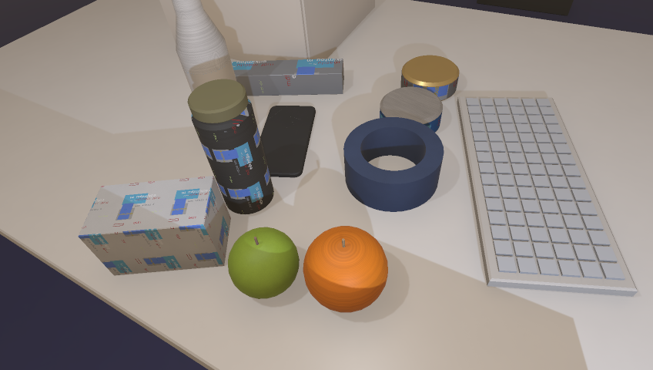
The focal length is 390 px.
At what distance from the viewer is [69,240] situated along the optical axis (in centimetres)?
46.6

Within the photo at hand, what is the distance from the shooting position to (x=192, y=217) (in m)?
0.378

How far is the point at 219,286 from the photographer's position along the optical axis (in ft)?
1.345

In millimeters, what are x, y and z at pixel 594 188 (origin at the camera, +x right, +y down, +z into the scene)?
(313, 4, 461)

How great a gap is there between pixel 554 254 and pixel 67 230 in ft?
1.792

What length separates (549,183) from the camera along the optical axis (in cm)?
45.3

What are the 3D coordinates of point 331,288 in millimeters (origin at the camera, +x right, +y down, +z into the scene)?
(4, 88, 336)

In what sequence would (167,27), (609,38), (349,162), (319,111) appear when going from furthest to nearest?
(167,27) > (609,38) > (319,111) > (349,162)

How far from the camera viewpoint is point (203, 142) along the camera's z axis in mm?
393

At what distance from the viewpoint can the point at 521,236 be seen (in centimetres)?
40.4

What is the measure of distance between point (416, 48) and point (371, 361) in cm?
55.0

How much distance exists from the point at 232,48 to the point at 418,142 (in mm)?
412

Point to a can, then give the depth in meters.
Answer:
(431, 75), 0.582 meters

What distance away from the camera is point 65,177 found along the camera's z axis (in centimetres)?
54.1

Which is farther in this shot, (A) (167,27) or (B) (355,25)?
(A) (167,27)

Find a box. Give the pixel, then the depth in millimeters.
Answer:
(159, 226), 374 millimeters

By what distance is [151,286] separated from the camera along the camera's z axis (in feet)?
1.364

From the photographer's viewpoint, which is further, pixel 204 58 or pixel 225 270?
pixel 204 58

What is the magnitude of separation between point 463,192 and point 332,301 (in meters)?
0.225

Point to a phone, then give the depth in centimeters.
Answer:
(287, 139), 54.9 centimeters
